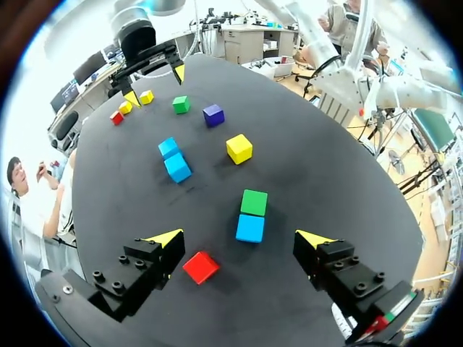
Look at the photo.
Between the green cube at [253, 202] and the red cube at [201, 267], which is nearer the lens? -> The red cube
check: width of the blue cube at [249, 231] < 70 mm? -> Yes
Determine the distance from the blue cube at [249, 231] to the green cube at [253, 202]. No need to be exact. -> Approximately 36 mm
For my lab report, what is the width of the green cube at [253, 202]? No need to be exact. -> Approximately 31 mm
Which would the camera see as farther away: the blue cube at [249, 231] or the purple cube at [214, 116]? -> The purple cube
